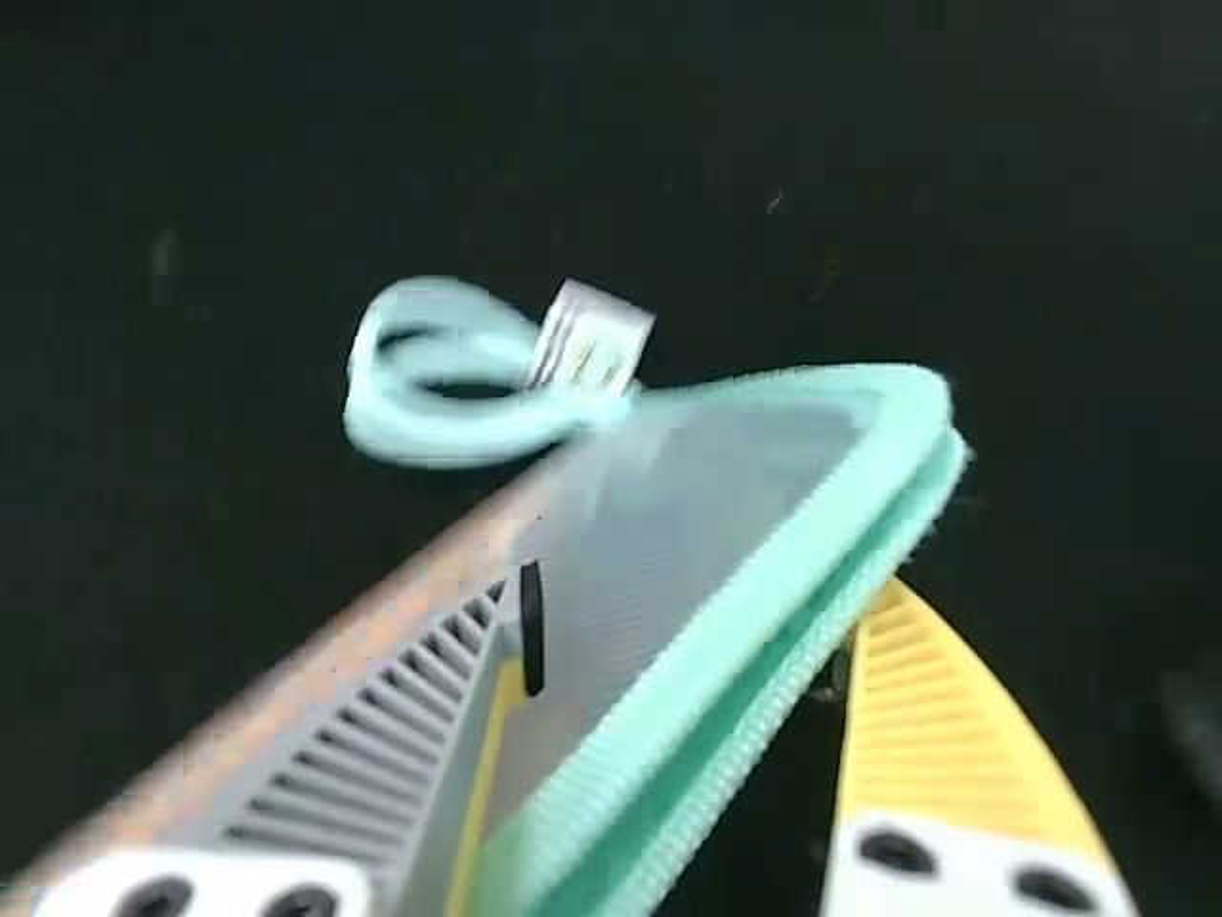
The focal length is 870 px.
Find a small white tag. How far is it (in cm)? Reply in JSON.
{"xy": [592, 342], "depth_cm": 28.0}
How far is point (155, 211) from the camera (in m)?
0.277
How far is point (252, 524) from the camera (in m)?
0.242
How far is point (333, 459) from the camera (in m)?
0.254
